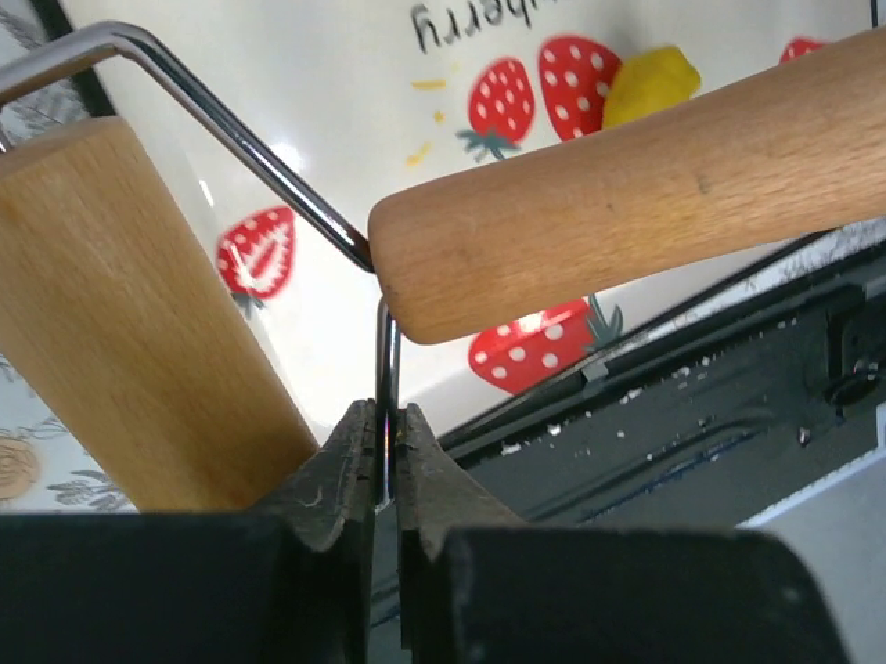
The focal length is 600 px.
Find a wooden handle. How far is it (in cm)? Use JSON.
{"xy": [832, 141], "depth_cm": 8.4}
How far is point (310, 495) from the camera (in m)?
0.086
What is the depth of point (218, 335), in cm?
10.7
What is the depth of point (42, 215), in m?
0.087
